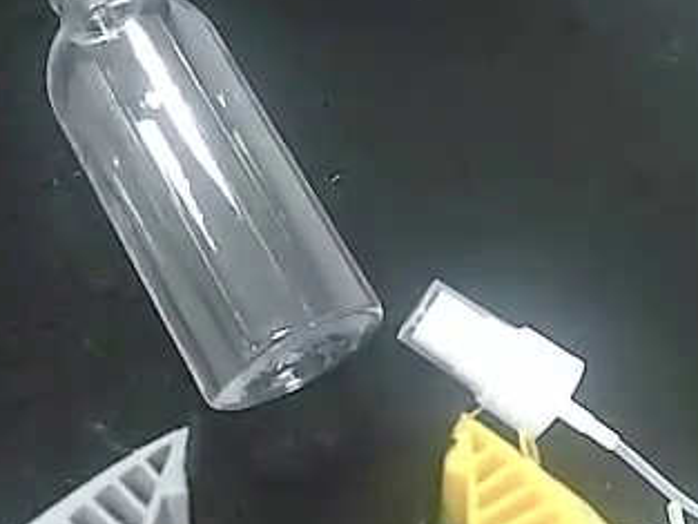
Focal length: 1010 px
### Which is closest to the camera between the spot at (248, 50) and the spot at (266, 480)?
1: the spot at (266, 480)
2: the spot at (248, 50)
1

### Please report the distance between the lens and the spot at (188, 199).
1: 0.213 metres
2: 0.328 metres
1

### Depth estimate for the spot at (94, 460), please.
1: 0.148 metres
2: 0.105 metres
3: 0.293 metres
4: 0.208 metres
4

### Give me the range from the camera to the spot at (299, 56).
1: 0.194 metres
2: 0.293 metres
2

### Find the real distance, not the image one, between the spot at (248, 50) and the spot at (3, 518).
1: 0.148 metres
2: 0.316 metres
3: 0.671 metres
1

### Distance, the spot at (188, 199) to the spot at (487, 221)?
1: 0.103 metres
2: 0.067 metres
1

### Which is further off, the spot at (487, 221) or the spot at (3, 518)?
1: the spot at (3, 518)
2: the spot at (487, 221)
2

